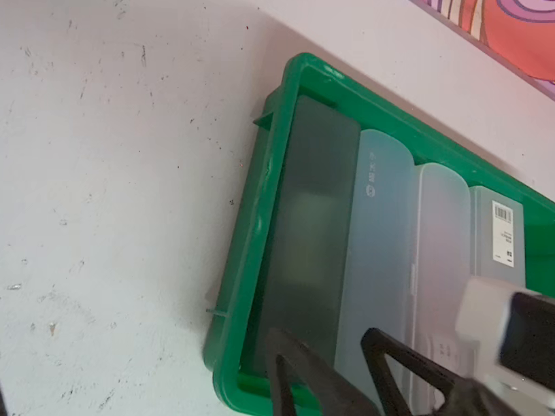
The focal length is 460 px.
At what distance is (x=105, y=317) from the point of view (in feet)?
1.029

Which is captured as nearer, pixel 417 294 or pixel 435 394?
pixel 435 394

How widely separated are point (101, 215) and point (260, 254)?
0.116 meters

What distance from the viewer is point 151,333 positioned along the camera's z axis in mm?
330

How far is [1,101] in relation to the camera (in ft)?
0.935

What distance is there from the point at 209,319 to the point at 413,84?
0.336 m

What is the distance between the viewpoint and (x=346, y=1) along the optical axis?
0.480 metres

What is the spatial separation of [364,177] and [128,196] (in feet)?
0.681

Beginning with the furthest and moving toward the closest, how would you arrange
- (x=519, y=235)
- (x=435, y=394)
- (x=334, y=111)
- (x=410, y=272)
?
(x=519, y=235)
(x=410, y=272)
(x=334, y=111)
(x=435, y=394)

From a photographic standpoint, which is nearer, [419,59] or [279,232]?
[279,232]

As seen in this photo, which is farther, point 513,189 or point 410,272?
point 513,189

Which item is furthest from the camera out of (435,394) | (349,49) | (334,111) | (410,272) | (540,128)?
(540,128)

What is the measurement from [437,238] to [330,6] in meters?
0.241

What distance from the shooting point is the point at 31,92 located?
0.971 feet

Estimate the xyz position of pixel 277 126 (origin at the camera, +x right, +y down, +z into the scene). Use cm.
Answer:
(-0.1, -5.9, 33.9)

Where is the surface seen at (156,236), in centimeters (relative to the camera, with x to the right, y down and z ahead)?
(-9.2, 1.9, 33.9)

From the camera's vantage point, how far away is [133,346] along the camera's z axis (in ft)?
1.059

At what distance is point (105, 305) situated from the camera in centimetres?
31.4

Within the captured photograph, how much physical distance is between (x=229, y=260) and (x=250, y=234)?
49mm

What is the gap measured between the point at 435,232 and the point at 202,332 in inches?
9.43

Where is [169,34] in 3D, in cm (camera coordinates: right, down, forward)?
(-9.1, -13.6, 36.0)

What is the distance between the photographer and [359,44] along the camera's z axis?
18.97 inches

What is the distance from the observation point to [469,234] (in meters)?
0.480
